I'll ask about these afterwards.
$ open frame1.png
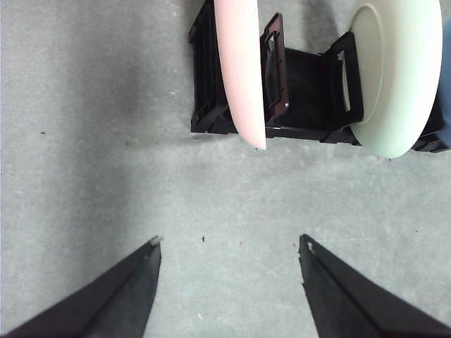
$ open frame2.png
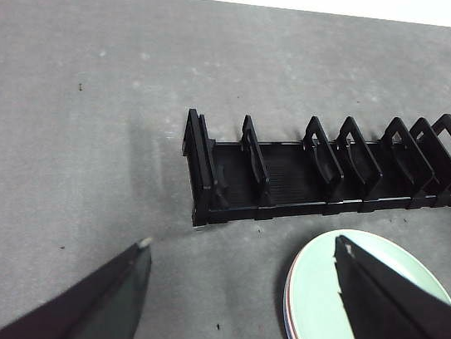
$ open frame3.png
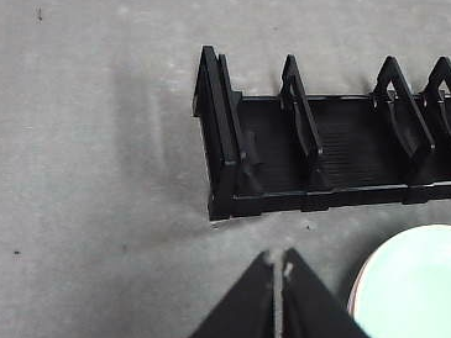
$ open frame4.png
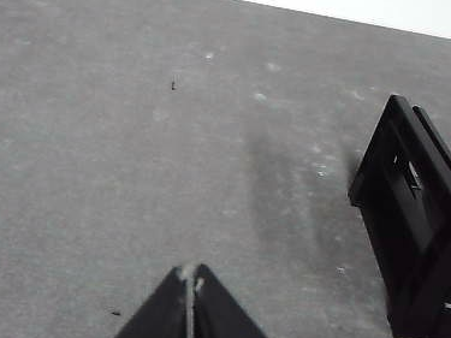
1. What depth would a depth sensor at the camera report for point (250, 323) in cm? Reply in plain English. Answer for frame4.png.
Point (250, 323) sits about 10 centimetres away.
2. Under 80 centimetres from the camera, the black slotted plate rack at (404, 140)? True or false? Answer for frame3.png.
True
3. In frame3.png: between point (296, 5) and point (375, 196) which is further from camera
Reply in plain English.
I think point (296, 5).
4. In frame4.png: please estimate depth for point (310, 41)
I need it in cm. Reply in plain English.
Looks like 62 centimetres.
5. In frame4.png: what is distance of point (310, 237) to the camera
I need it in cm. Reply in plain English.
The depth is 33 centimetres.
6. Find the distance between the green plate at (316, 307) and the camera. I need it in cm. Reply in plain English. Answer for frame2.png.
It's 41 centimetres away.
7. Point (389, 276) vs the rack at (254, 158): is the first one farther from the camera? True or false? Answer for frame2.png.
False
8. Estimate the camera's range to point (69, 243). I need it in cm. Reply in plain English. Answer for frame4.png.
29 centimetres from the camera.
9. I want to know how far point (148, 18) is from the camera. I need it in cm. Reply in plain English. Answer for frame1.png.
Somewhere near 36 centimetres.
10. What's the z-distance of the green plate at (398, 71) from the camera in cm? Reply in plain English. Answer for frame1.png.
Looks like 27 centimetres.
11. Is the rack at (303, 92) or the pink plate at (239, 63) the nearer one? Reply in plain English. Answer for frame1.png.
It's the pink plate.
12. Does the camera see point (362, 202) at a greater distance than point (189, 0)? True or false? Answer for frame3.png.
False
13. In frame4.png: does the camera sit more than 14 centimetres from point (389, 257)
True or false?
True
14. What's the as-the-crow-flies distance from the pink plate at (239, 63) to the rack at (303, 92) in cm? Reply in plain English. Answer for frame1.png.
Around 21 centimetres, point to point.
